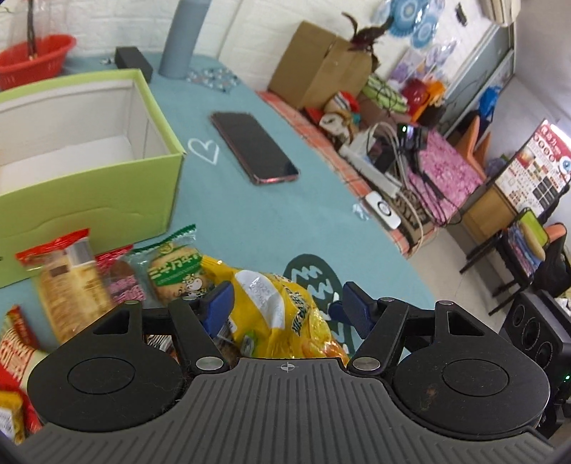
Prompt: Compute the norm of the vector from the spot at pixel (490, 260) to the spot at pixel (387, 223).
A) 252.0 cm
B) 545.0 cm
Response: A) 252.0 cm

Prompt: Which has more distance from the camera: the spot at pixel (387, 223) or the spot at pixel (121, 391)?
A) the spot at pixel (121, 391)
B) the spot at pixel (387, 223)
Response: B) the spot at pixel (387, 223)

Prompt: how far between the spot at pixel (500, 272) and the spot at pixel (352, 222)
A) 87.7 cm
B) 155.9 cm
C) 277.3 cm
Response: C) 277.3 cm

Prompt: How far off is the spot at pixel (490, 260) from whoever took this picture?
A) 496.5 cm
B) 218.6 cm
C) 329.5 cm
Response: B) 218.6 cm

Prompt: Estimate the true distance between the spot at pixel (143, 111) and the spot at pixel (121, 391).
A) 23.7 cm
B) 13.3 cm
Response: A) 23.7 cm

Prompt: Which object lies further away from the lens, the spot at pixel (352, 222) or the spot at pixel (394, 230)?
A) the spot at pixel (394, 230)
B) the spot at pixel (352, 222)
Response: A) the spot at pixel (394, 230)

